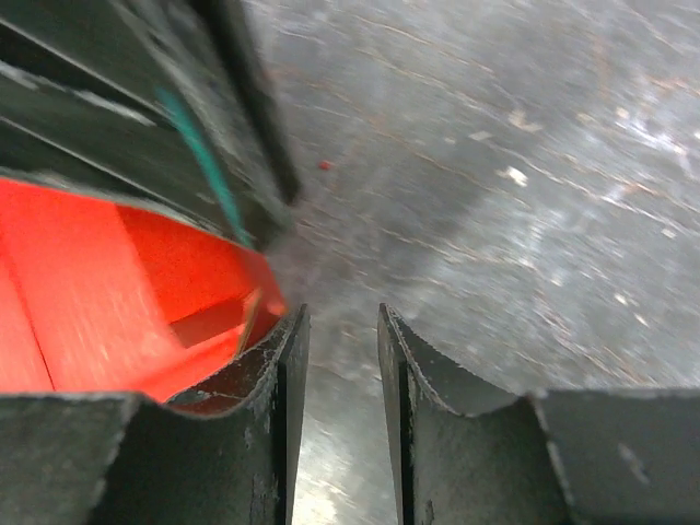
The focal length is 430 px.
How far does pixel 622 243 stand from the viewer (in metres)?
0.170

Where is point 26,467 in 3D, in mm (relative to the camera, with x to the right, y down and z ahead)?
(-23, 15, 31)

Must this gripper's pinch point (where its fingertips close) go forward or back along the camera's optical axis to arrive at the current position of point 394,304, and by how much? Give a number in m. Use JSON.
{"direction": "forward", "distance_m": 0.029}

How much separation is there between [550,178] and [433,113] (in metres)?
0.057

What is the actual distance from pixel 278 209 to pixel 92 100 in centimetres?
3.9

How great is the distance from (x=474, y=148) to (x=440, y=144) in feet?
0.047

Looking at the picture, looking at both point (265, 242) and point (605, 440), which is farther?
point (265, 242)

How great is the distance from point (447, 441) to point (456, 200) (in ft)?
0.477

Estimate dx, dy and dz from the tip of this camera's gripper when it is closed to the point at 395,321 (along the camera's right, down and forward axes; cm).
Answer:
(1.6, -0.1, -2.2)

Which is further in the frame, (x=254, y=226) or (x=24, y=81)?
(x=254, y=226)

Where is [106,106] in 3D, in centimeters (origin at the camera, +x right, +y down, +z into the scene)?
(-4.3, -2.8, 7.5)

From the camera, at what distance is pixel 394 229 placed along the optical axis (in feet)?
0.599

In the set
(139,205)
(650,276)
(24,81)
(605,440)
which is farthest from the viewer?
(650,276)

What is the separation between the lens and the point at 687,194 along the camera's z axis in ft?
0.558

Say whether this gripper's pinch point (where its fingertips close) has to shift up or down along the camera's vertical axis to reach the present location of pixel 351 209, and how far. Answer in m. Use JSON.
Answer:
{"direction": "up", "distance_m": 0.042}

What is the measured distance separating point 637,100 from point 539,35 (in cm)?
4.9

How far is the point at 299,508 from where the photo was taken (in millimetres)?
172

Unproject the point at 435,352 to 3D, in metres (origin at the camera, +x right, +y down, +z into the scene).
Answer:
(0.021, 0.021, 0.101)

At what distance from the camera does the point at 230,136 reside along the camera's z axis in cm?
7.7

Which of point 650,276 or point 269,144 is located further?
point 650,276

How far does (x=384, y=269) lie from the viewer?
0.593 feet

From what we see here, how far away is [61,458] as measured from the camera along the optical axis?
0.102ft

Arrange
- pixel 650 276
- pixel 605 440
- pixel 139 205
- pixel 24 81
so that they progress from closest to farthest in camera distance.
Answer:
1. pixel 605 440
2. pixel 24 81
3. pixel 139 205
4. pixel 650 276

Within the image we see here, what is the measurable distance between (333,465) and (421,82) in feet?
0.551

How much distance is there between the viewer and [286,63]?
19.9 centimetres

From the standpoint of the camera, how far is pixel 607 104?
0.179 meters

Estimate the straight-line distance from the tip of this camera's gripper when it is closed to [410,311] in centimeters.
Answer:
4.0
